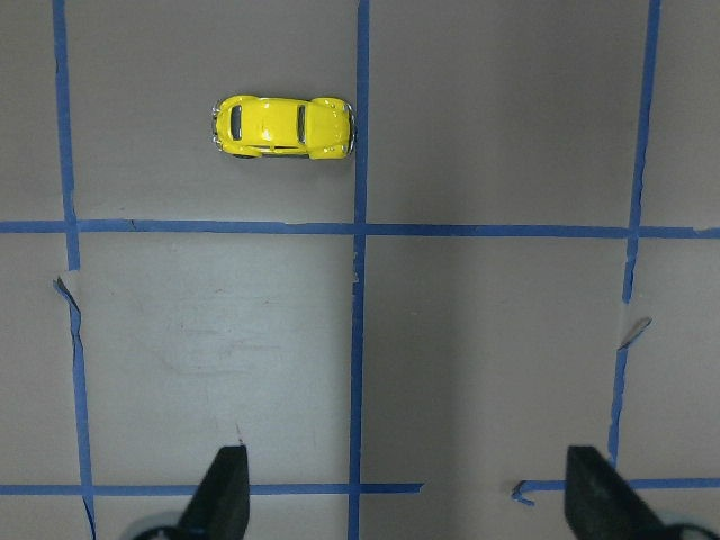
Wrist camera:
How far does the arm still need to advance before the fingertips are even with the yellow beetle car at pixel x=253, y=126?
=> 261mm
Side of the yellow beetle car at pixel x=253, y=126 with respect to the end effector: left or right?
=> left
